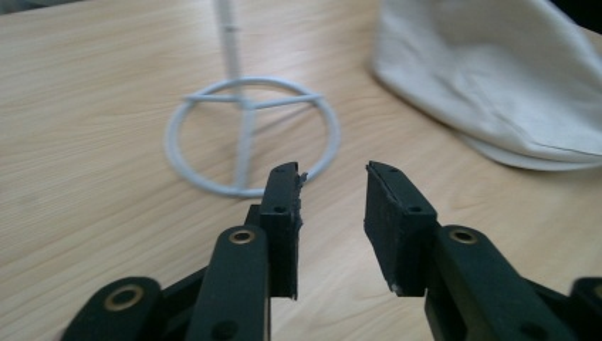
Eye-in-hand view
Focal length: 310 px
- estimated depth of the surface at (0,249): 18.2 centimeters
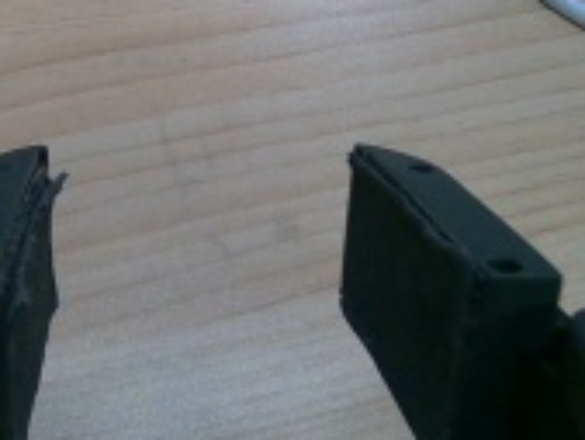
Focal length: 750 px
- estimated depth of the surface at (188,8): 20.0 centimeters
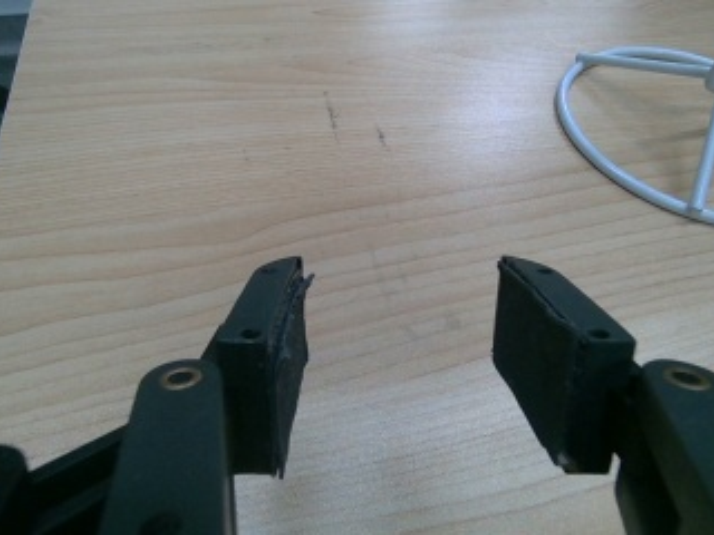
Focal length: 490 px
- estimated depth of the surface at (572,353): 7.5 centimeters
